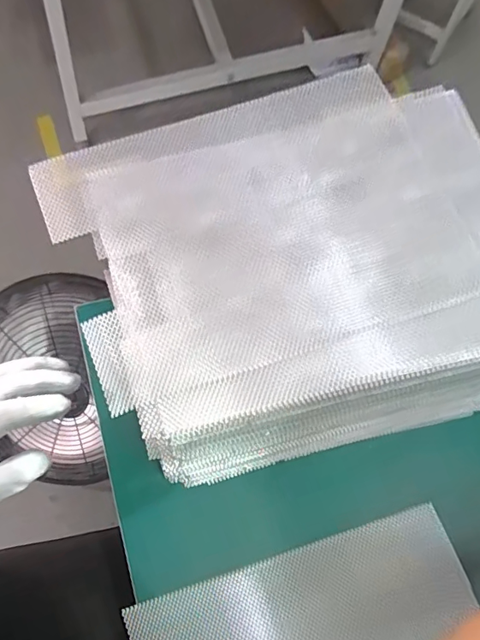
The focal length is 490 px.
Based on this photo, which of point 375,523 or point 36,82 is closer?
point 375,523

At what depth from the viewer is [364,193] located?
1.642 feet

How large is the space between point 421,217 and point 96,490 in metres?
0.968

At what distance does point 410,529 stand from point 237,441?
0.206 meters

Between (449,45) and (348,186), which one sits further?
(449,45)

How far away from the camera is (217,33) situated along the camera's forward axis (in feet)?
6.032

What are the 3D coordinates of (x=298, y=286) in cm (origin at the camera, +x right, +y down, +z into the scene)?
(4.5, -1.9, 44.9)

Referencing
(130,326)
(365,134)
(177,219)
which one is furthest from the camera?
(365,134)

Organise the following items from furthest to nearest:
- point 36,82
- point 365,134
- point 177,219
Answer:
point 36,82 → point 365,134 → point 177,219

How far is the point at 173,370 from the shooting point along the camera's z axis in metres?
0.392

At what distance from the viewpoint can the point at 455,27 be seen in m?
2.028

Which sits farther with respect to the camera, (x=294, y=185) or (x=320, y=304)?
(x=294, y=185)

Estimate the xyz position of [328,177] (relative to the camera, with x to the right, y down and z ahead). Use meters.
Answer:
(0.071, -0.110, 0.504)

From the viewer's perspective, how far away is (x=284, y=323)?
42.7 cm

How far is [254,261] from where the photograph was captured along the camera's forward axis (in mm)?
455

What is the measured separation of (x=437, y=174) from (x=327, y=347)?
195mm

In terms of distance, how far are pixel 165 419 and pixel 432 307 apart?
236 millimetres

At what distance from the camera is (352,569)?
462 millimetres

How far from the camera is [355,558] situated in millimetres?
467

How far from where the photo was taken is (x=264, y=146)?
20.19 inches

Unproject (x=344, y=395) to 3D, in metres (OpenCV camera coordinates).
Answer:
(0.080, 0.066, 0.404)

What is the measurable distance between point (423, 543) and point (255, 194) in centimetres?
36.6

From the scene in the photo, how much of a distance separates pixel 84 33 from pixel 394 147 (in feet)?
5.581
